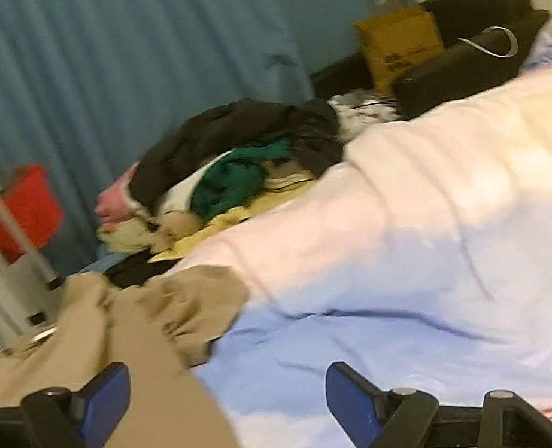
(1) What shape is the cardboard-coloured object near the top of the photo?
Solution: It looks boxy, with flat sides.
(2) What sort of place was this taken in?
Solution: It looks like a bedroom, with a bed in front of the camera.
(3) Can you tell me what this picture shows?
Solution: It shows a rumpled bed with a tan garment on it, a pile of mixed clothes behind, blue curtains in the background, and parts of a gripper along the bottom edge.
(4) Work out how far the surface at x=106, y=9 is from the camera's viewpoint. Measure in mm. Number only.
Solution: 1321
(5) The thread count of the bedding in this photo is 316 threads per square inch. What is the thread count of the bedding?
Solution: The bedding has a thread count of 316 threads per square inch.
